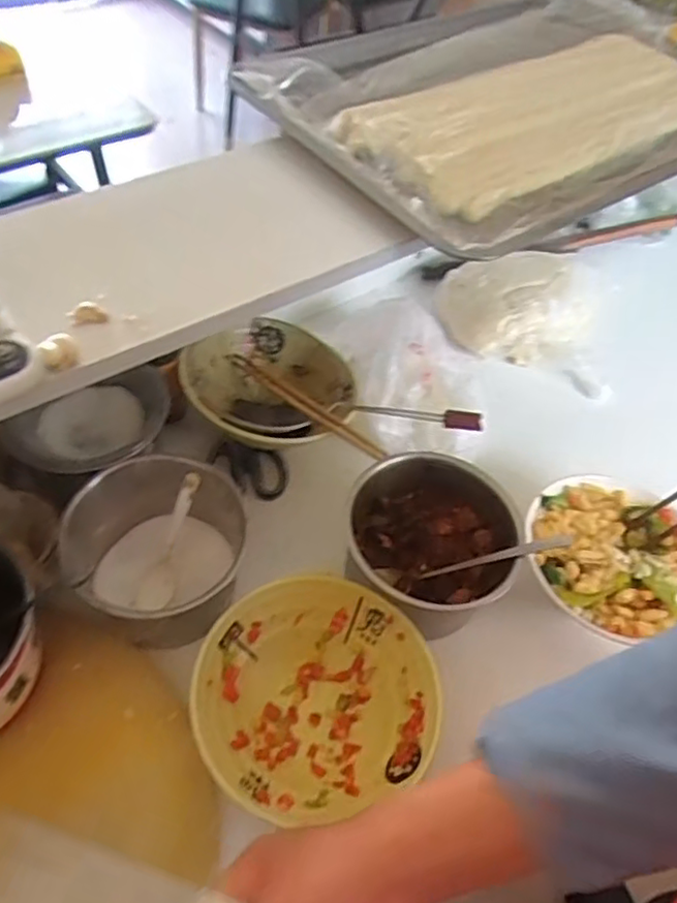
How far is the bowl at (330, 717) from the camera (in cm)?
54.7
